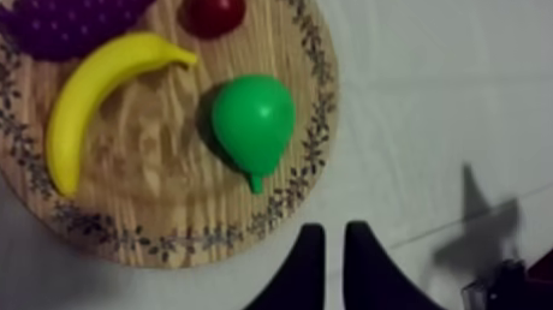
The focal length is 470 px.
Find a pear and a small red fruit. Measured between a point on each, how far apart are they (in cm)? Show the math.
Pear: at (255, 108), depth ≈ 35.8 cm
Small red fruit: at (213, 15), depth ≈ 37.1 cm
Difference in the image plane ≈ 8.9 cm
Depth difference = 37.1 − 35.8 = 1.3 cm
Distance = √(difference in the image plane² + depth difference²) = √(8.9² + 1.3²) = 9.0 cm
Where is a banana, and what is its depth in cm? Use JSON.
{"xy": [137, 53], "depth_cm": 33.7}
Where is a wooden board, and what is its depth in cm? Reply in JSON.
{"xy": [165, 212], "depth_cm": 35.8}
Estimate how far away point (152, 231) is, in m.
0.348
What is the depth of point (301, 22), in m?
0.451
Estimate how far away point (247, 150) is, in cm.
36.4
